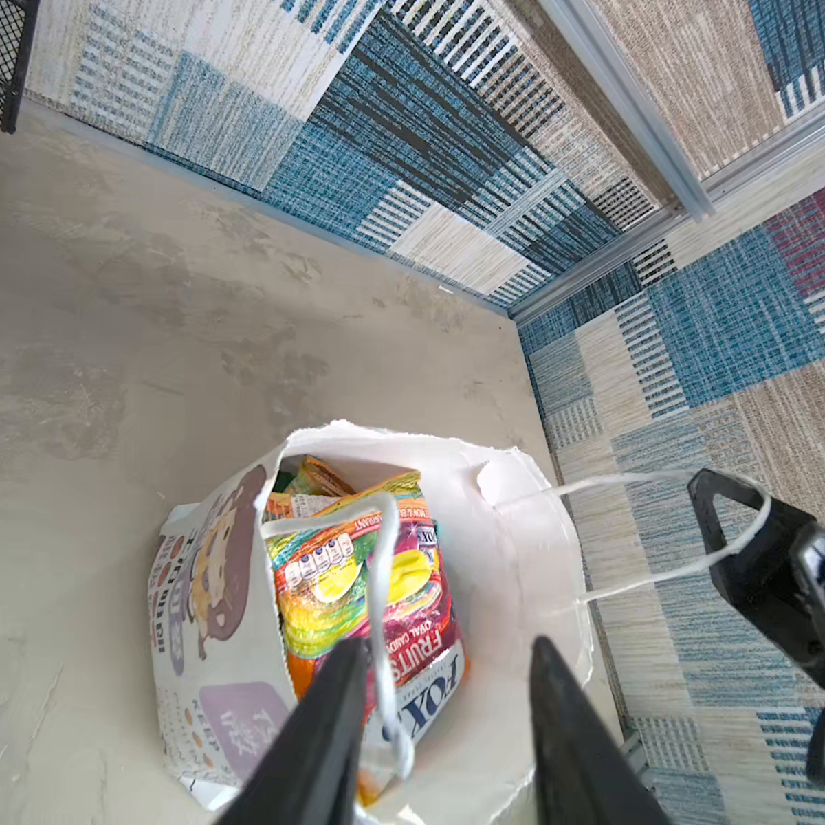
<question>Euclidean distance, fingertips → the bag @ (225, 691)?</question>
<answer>Roughly 158 mm</answer>
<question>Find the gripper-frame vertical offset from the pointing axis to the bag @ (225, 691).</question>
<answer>109 mm down</answer>
